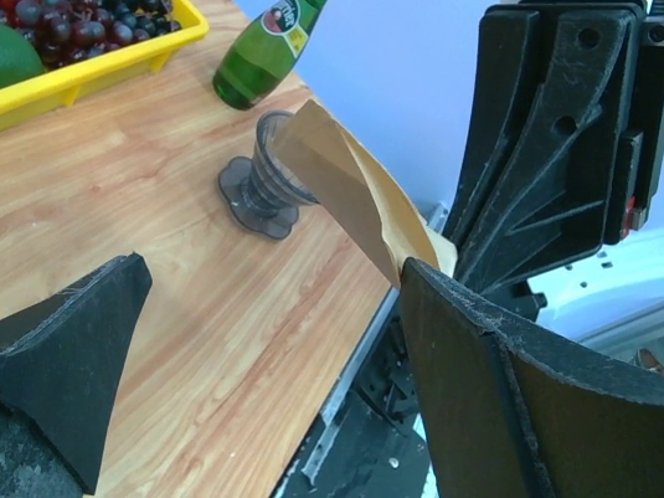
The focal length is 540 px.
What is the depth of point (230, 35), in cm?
70.6
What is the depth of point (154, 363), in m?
0.384
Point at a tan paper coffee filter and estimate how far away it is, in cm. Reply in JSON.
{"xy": [318, 149], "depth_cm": 20.2}
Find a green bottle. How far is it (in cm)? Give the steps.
Position in the image: (267, 47)
Edge pixels: (261, 14), (302, 51)
Size in the image = sqrt((302 - 261)^2 + (51 - 14)^2) = 55 px
Actual size ≈ 5.6 cm
Distance from the camera = focal length * actual size / size in the image = 540 * 5.6 / 55 = 55.0 cm
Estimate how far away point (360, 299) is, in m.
0.569
